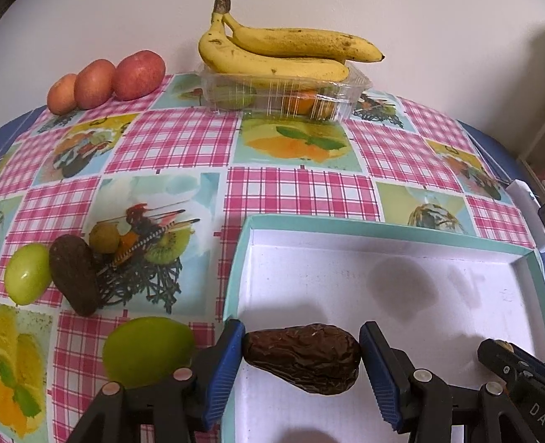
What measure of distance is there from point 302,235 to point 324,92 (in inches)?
6.54

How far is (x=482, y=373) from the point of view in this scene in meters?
0.119

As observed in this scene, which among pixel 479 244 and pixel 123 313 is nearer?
pixel 123 313

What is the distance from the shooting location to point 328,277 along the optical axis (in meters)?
0.162

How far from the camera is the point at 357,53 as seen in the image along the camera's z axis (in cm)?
24.6

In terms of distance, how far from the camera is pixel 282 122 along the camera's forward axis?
0.266 m

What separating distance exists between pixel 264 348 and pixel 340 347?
0.033 m

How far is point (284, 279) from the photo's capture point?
0.520 feet

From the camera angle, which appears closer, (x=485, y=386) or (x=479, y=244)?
(x=485, y=386)

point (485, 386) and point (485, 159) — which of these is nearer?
point (485, 386)

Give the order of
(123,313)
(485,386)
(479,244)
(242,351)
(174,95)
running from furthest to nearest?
(174,95), (479,244), (123,313), (242,351), (485,386)

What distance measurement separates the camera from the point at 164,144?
22.8 centimetres

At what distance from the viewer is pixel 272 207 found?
0.193 metres

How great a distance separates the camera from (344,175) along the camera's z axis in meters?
0.217

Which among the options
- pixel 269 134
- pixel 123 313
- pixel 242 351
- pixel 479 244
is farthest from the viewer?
pixel 269 134

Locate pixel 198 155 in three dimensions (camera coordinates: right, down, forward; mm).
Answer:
(-67, -61, 219)

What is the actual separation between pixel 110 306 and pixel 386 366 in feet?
0.539

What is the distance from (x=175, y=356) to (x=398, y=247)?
0.163 meters

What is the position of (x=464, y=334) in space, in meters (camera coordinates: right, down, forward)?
(0.146, 0.082, 0.140)

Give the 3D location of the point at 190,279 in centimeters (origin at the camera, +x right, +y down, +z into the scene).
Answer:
(-5.4, 3.6, 15.7)

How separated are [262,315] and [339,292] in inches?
2.05

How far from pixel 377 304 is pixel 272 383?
3.35 inches

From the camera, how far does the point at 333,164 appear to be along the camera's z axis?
0.737 ft
